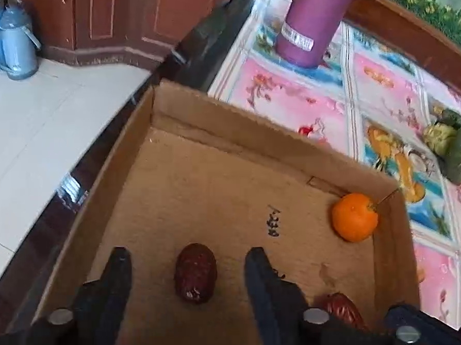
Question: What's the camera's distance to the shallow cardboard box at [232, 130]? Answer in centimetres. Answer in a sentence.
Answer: From the lens, the shallow cardboard box at [232, 130] is about 21.3 cm away.

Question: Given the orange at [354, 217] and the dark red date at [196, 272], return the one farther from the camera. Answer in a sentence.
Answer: Between the orange at [354, 217] and the dark red date at [196, 272], the more distant from the lens is the orange.

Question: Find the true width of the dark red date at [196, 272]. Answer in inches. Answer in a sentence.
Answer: To grasp the dark red date at [196, 272], the gripper must open about 0.9 in.

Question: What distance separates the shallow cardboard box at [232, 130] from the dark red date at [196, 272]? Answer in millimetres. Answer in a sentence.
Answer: The 3D distance between the shallow cardboard box at [232, 130] and the dark red date at [196, 272] comes to 103 mm.

